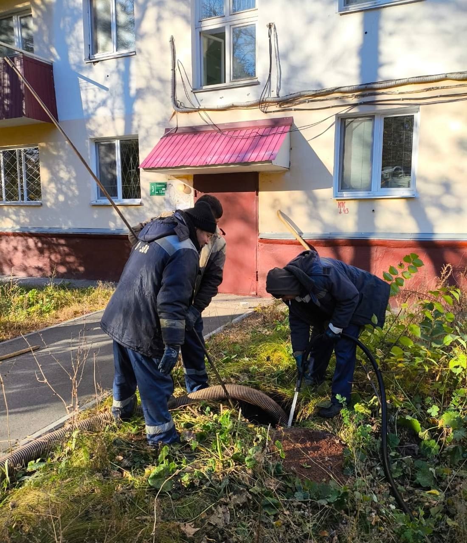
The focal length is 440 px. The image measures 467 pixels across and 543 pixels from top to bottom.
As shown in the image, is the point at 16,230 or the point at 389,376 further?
the point at 16,230

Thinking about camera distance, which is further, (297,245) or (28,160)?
(28,160)

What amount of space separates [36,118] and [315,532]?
376 inches

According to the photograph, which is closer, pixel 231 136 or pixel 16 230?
pixel 231 136

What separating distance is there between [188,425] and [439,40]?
21.1ft

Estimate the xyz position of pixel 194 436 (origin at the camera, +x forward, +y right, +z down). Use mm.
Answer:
(3096, -276, 1175)

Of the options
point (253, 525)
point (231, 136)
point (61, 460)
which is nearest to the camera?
point (253, 525)

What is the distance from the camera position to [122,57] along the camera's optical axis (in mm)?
8867

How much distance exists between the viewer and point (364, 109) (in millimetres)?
6980

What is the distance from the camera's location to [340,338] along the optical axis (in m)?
3.57

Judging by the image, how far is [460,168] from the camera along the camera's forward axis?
6.48 m

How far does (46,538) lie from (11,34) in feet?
38.5

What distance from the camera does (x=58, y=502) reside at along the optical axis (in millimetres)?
2307

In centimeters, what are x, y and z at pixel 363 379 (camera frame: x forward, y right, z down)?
(394, 117, 98)

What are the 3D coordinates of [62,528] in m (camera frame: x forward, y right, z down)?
(2.13, -0.83, 1.26)

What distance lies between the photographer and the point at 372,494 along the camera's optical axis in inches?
102

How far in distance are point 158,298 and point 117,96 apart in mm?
7526

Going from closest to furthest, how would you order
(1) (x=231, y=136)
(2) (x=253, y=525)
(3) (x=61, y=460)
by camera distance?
(2) (x=253, y=525) → (3) (x=61, y=460) → (1) (x=231, y=136)

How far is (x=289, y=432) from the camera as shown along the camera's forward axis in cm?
316

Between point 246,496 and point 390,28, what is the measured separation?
22.5 ft

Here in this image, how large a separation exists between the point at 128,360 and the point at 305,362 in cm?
150

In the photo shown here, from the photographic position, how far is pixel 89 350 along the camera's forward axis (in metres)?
5.23

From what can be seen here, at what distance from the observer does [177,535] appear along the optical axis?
2.21m
